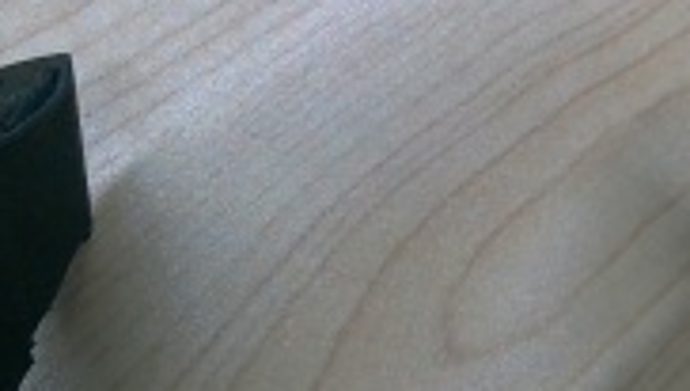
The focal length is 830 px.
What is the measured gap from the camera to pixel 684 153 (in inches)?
4.54

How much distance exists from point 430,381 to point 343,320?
13 millimetres

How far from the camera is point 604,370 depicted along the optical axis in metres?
0.108

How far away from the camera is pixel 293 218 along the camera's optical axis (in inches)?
4.43

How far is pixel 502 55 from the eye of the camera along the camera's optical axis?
0.120m

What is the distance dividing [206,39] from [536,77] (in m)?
0.049

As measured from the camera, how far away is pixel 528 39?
0.396ft

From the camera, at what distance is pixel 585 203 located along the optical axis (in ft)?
0.374

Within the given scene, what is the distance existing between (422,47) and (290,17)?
0.020 metres

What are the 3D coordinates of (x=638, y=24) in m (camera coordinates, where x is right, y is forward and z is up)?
(0.044, 0.122, 0.026)

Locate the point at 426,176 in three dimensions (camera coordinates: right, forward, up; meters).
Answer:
(0.011, 0.114, 0.003)

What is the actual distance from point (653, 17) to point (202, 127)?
6.9cm

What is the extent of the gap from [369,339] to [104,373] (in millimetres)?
34

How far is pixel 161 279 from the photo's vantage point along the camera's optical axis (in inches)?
4.33

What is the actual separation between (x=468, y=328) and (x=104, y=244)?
0.050 metres

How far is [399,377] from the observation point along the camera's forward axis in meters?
0.107

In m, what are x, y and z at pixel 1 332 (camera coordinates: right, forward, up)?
(-0.032, 0.078, -0.013)

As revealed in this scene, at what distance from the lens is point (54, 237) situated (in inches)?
3.46
